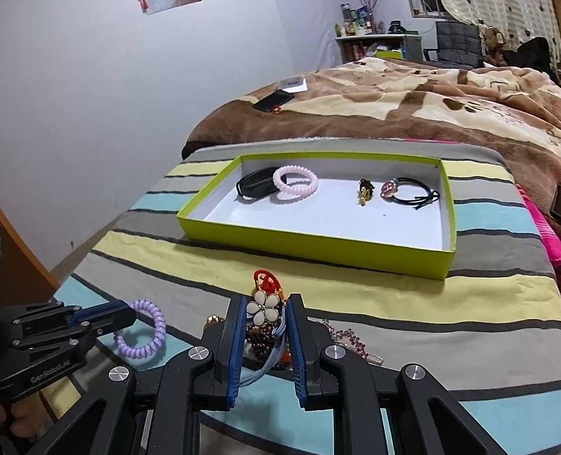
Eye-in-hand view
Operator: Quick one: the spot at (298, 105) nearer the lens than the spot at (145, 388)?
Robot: nope
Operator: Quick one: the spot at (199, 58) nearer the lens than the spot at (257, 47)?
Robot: yep
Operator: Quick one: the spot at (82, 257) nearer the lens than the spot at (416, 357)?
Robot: nope
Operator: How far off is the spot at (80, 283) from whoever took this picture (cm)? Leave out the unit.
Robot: 27.9
